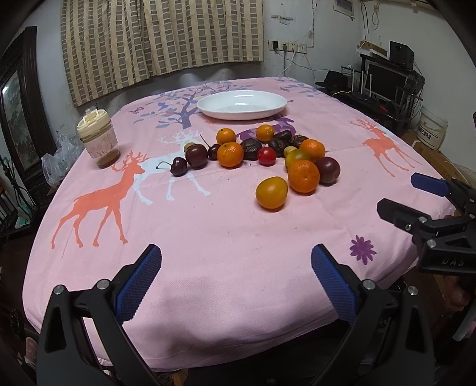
[request] Want the lidded jar closer to the image centre? Push it from which side, right or left?
[reply] left
[request] If you listed the objects in the order a Hebrew reader scans a line, which comes last, the lidded jar or the yellow-orange fruit at x=271, y=192?
[reply] the lidded jar
[request] If the dark plum gets towed away from the middle of the image, which side goes first, right or left?
[reply] right
